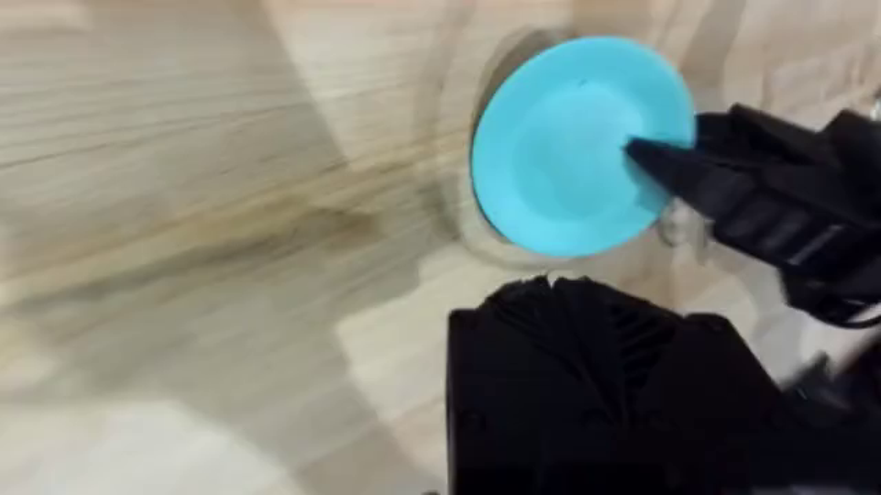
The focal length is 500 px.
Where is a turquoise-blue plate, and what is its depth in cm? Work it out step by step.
Location: (570, 200)
Opposite edges: (533, 250), (627, 41)
Size in the image = √((627 - 533)² + (250 - 41)²) = 229 px
Actual size ≈ 11.8 cm
Distance from the camera = focal length · actual size / size in the image = 500 · 11.8 / 229 = 25.8 cm
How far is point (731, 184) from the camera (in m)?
0.245
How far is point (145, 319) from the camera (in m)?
0.203
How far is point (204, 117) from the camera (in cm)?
18.4
